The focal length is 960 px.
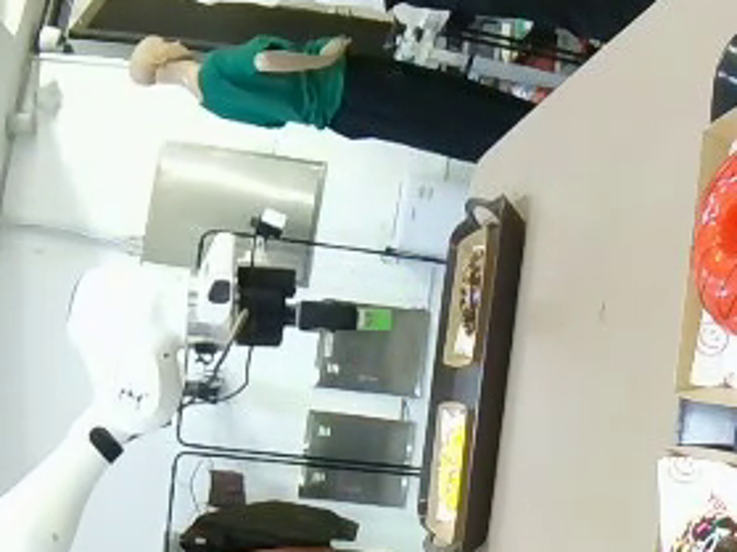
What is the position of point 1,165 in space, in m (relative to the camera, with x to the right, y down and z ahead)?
(-1.824, -0.593, 4.532)

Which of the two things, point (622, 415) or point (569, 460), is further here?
point (569, 460)

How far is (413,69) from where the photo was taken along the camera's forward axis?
3.082 metres

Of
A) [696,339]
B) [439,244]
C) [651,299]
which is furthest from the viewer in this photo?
[439,244]

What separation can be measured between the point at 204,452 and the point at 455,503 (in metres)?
3.730

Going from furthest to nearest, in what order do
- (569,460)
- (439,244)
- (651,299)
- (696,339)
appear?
(439,244)
(569,460)
(651,299)
(696,339)

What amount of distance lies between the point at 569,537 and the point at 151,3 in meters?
4.819

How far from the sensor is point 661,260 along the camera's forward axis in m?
0.610

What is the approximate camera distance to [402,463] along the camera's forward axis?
180.98 inches

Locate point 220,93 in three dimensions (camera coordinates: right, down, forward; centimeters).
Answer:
(-47.5, -58.7, 301.1)

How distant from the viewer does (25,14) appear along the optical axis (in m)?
4.369

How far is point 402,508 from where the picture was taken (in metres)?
4.559

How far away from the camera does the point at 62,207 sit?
4597 millimetres

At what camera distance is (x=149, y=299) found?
0.992 metres

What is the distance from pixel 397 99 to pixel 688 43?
246.6 cm

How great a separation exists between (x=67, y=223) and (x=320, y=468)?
1742 mm

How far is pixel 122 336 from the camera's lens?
0.994 m

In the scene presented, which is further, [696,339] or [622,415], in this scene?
[622,415]

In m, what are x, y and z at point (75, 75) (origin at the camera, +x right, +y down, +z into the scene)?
(-1.502, -1.053, 4.707)

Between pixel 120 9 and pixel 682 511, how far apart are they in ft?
16.592

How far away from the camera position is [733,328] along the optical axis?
41.7cm

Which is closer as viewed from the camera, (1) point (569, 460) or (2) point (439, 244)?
(1) point (569, 460)

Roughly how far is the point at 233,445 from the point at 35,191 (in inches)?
63.38
